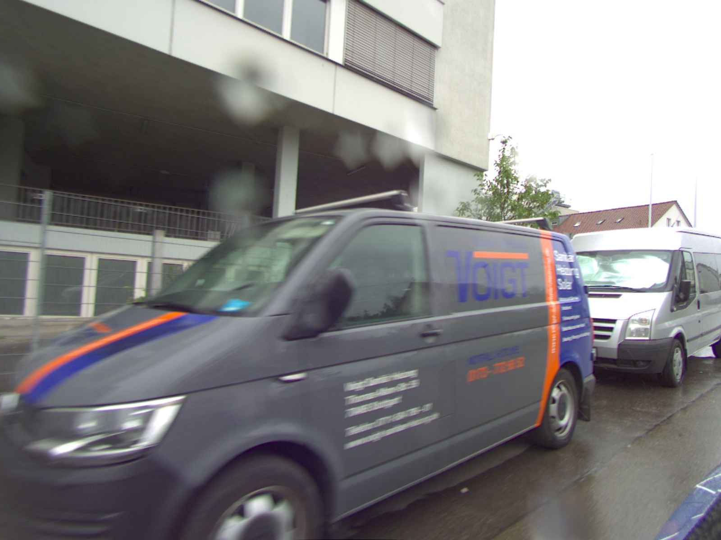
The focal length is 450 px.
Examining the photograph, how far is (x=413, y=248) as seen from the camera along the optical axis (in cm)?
292

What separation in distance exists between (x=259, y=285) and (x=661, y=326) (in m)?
5.71

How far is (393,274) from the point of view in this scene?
3318mm

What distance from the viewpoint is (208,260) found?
3.47 meters

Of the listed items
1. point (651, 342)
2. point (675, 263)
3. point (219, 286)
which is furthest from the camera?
point (675, 263)

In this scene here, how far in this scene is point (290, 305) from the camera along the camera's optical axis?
13.0ft

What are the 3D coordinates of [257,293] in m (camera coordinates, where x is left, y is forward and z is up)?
(0.50, 2.16, -0.11)

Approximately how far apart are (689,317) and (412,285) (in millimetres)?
5470

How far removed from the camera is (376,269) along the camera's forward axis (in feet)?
11.4

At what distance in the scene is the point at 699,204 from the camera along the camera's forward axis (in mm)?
28444

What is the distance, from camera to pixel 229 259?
11.5 ft

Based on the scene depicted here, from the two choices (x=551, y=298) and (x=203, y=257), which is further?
(x=551, y=298)

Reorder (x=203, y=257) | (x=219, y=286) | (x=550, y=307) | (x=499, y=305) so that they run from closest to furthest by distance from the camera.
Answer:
(x=219, y=286)
(x=499, y=305)
(x=203, y=257)
(x=550, y=307)

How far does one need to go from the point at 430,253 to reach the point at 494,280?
0.72m

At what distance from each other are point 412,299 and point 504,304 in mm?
852

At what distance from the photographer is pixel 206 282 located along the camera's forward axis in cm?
339

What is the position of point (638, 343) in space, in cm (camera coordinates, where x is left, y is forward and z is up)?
(-354, 581, -90)

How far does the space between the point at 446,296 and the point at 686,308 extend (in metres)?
5.22

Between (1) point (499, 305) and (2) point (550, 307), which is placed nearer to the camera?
(1) point (499, 305)

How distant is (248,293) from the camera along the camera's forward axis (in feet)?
6.88

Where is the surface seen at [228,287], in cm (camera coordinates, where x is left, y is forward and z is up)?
(83, 281, -11)

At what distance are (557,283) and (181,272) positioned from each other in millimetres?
3146

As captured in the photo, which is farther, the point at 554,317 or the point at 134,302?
the point at 554,317
